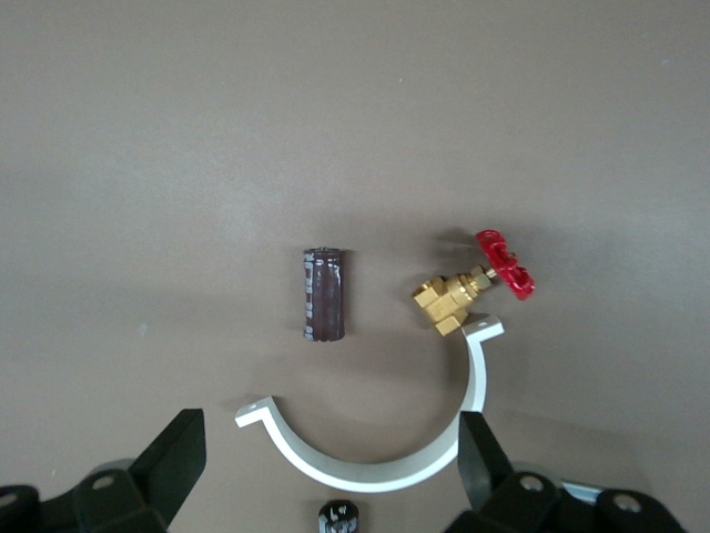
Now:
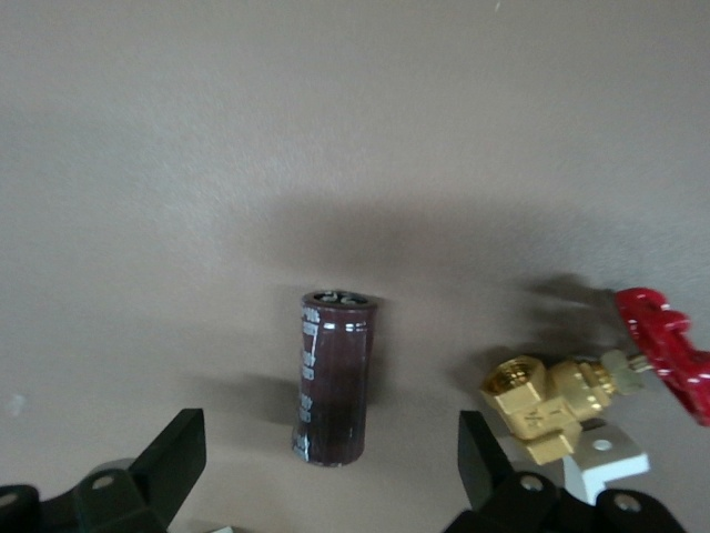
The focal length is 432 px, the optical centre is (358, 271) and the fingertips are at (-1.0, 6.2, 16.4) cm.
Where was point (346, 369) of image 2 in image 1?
[329, 285]
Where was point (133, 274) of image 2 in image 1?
[206, 247]
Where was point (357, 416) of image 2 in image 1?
[338, 312]
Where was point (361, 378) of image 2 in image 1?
[338, 290]
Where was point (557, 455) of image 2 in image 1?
[451, 328]
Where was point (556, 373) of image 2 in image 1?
[448, 283]
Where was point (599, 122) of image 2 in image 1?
[464, 140]
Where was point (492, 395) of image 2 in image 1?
[413, 298]
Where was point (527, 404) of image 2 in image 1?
[431, 300]
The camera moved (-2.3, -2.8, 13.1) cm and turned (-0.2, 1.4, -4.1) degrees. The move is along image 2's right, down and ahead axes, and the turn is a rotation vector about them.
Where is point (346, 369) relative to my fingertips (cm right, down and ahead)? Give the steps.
Same point in image 1: (329, 285)
Lens distortion: small
With the camera's turn undone = (329, 285) rotated by (0.2, -1.4, 4.1) degrees = (318, 281)
Disparity in y = 281 - 369 = -88 px
Pixels from centre = 281 - 271 = 10 px
Depth = (focal length * move down - pixels from centre * move ahead) / disparity = (432 * (-2.8) - 10 * 13.1) / (-88) = (-1209.6 - 131) / (-88) = -1340.6 / (-88) = 15.2 cm
Right of the camera = (x - centre x) * depth / focal length = (346 - 358) * 15.2 / 432 = -0.4 cm
Down from the camera = (y - centre y) * depth / focal length = (369 - 271) * 15.2 / 432 = 3.4 cm
Offset = (right, down, depth) - fingertips = (-0.4, 3.4, 15.2) - (-1.0, 6.2, 16.4) = (0.6, -2.8, -1.2) cm
Between the fingers? no
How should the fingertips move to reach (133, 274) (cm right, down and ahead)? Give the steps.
Same point in image 1: (206, 247)
Lens distortion: small
With the camera's turn undone = (206, 247) rotated by (0.2, -1.4, 4.1) degrees = (196, 234)
Disparity in x = 196 - 133 = 63 px
Pixels from centre = 196 - 358 = -162 px
Depth = (focal length * move right - pixels from centre * move ahead) / disparity = (432 * (-2.3) - (-162) * 13.1) / 63 = (-993.6 - (-2122.2)) / 63 = 1128.6 / 63 = 17.9 cm
Right of the camera = (x - centre x) * depth / focal length = (133 - 358) * 17.9 / 432 = -9.3 cm
Down from the camera = (y - centre y) * depth / focal length = (274 - 271) * 17.9 / 432 = 0.1 cm
Offset = (right, down, depth) - fingertips = (-9.3, 0.1, 17.9) - (-1.0, 6.2, 16.4) = (-8.3, -6.1, 1.5) cm
Between the fingers? no
